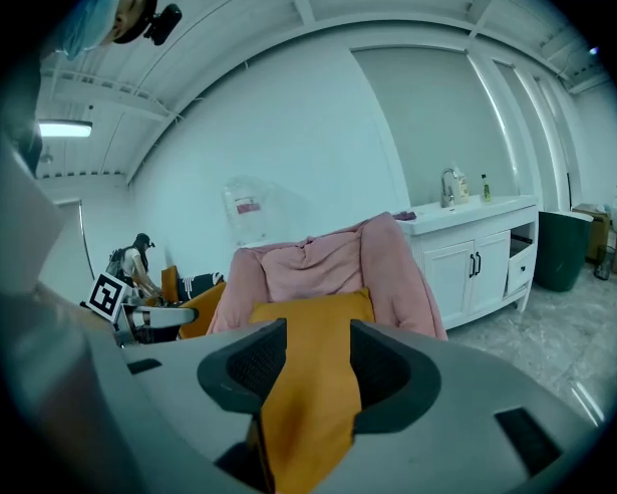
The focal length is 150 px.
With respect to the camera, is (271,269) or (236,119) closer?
(271,269)

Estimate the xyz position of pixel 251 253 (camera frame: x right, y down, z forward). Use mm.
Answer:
(-238, 27, 610)

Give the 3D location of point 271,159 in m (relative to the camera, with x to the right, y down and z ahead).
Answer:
(-0.306, -0.713, 1.115)

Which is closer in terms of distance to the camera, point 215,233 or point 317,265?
point 317,265

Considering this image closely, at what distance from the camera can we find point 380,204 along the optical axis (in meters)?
0.995

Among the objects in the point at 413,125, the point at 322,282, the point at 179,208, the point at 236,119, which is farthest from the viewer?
the point at 179,208

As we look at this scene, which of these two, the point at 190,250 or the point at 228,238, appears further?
the point at 190,250

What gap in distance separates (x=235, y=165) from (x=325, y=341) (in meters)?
1.485

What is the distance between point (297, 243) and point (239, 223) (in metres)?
0.597

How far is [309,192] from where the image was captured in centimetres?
110.1

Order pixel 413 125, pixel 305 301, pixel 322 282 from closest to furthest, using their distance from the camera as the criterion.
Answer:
pixel 305 301 → pixel 322 282 → pixel 413 125

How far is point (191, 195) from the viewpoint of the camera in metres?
1.416

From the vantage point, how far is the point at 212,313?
126.5 centimetres

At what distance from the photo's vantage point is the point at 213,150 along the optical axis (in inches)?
48.53

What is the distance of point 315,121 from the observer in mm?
967

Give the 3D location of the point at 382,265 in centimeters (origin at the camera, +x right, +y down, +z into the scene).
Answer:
(19.6, 5.0, 37.3)

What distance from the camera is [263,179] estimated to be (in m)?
1.168

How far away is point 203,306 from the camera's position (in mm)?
1203

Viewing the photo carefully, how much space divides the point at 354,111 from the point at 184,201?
1.957 metres

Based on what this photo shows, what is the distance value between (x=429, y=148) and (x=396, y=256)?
1185 millimetres

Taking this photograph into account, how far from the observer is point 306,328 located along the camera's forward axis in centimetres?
35.5

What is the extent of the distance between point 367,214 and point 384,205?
14.1cm

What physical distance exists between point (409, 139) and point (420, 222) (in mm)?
882
